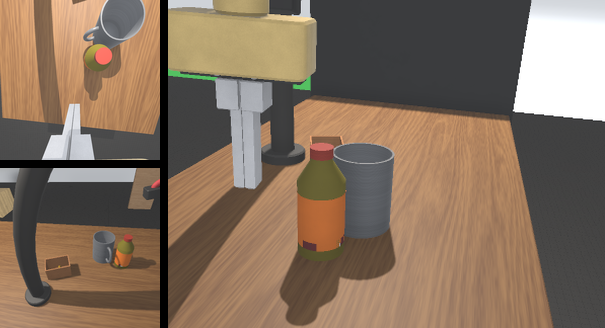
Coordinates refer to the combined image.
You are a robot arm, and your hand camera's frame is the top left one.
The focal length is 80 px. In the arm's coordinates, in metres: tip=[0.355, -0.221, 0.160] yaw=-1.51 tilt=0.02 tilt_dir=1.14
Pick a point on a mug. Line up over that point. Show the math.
Mug: pixel (117, 22)
Where the gripper would land: (77, 89)
Offset right in the image ~ 0.127 m
Offset up in the image ~ 0.217 m
Image right, in the arm's axes = (cos(yaw), sin(yaw)) = (cos(-1.51), sin(-1.51)) = (0.061, -0.998)
Image up, in the arm's axes = (-sin(yaw), cos(yaw)) = (0.998, 0.061)
Move = offset right * image right + offset up * image up = 0.127 * (0.061, -0.998) + 0.217 * (0.998, 0.061) = (0.224, -0.114) m
Target = tip + move = (0.355, -0.221) + (0.224, -0.114) = (0.579, -0.335) m
Length of the move = sqrt(0.224**2 + (-0.114)**2) = 0.251 m
Lined up before the move (within 0.02 m)? 0.251 >= 0.02, so no
